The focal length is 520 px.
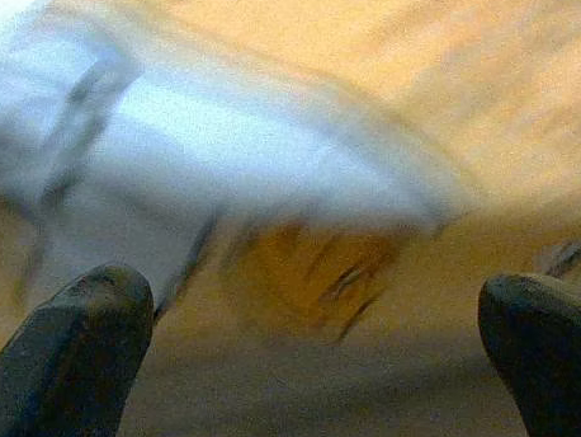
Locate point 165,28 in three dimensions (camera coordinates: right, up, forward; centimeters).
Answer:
(-6.4, 9.7, 26.5)

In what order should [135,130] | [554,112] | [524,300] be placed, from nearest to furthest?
[524,300] < [135,130] < [554,112]

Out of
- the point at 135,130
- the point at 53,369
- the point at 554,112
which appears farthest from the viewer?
the point at 554,112

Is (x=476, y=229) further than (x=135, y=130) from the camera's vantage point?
Yes

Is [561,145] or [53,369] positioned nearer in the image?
[53,369]

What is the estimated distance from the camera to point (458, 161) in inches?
11.85

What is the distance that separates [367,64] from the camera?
28.0 cm

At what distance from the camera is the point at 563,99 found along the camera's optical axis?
12.30 inches

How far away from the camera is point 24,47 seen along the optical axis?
264 mm

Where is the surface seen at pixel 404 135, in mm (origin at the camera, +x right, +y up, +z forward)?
(63, 46, 289)

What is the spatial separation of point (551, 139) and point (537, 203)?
41 millimetres

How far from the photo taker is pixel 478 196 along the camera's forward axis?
0.31 metres

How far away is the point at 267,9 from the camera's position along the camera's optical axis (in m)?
0.27

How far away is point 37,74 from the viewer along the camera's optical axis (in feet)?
0.86

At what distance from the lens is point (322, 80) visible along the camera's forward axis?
0.902 feet

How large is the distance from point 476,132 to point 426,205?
5.0cm

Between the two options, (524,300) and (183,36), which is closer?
(524,300)

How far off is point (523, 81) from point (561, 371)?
0.869ft

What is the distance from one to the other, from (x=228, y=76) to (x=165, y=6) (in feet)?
0.17

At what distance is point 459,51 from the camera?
0.956 ft

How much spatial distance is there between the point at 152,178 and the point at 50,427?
0.22m

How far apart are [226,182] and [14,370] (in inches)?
8.38

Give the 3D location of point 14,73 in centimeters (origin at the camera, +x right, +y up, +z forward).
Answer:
(-14.1, 7.4, 26.2)
